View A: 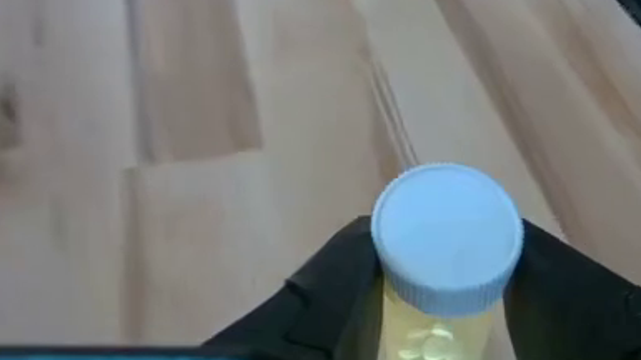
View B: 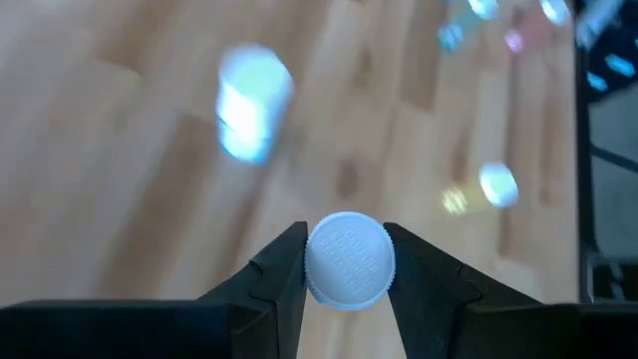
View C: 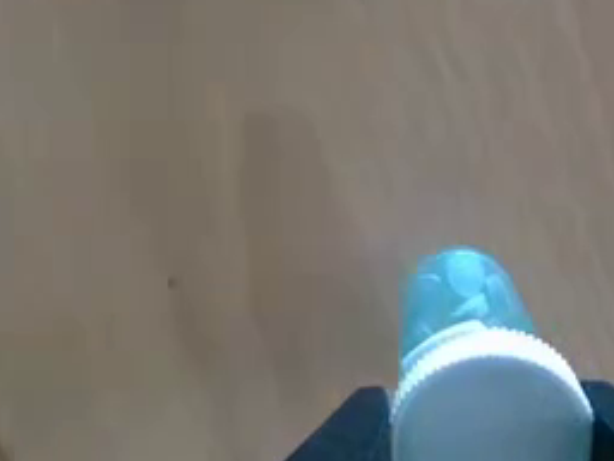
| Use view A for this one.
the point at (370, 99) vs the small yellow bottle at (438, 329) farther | the point at (370, 99) |
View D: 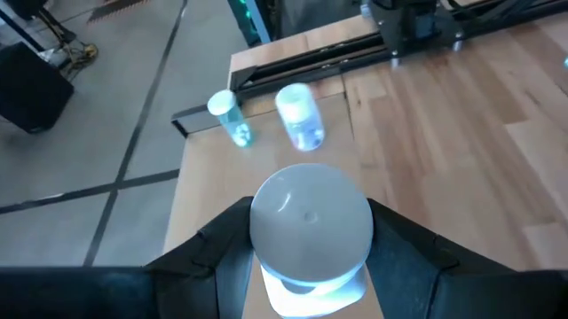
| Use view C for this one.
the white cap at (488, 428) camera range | 0.091m |
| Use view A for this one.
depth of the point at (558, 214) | 0.173m |
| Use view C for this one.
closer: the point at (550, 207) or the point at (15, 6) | the point at (550, 207) |
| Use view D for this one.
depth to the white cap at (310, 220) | 0.089m |
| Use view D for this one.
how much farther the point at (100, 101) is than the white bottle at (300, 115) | 2.349m |
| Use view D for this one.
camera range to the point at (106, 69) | 2.956m |
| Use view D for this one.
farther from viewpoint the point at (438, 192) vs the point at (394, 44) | the point at (394, 44) |
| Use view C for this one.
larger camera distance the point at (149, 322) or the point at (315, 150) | the point at (149, 322) |
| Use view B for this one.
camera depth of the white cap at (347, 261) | 0.086m |
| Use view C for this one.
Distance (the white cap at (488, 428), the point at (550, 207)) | 0.080m |
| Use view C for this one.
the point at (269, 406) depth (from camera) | 0.311m |
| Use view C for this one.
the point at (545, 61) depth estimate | 0.157m |
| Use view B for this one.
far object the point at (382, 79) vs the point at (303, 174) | the point at (382, 79) |
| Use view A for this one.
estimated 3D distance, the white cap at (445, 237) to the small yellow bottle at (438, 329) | 0.018m |
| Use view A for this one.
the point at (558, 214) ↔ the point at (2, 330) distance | 0.163m |
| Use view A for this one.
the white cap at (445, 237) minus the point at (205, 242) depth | -0.075m |
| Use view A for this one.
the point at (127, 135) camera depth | 0.191m |
